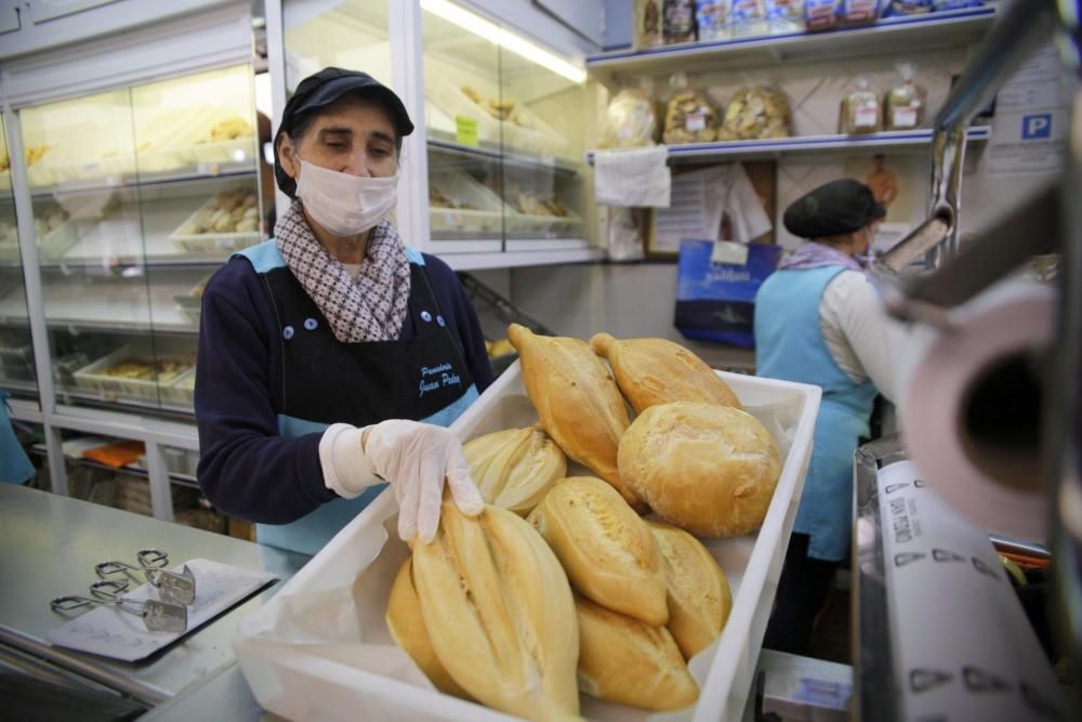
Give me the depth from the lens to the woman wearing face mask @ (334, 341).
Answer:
128.6 centimetres
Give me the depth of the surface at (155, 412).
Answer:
277.1 centimetres
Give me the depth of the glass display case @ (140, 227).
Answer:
294.7 centimetres
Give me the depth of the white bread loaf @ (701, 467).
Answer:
78.0 centimetres
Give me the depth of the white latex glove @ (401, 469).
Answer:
80.9 centimetres
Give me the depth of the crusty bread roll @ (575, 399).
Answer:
90.5 centimetres
